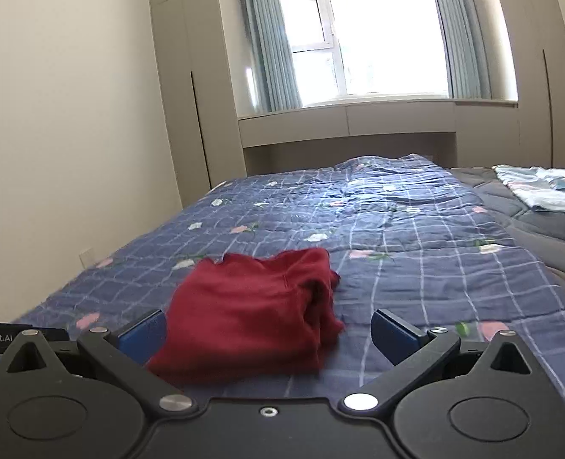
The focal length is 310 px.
* **camera-to-point (467, 322) distance (feet):** 1.1
* **point (334, 91) to point (195, 23) dist (feet):** 3.9
* **farthest of point (195, 23) and point (334, 91):** point (334, 91)
* **camera range to point (239, 48) (feet):** 6.6
* **point (352, 0) distance from lens (feet):** 6.6
* **d(point (239, 48), point (467, 322)) (feet):** 7.5
* **distance camera to point (252, 31) (feet):** 7.0
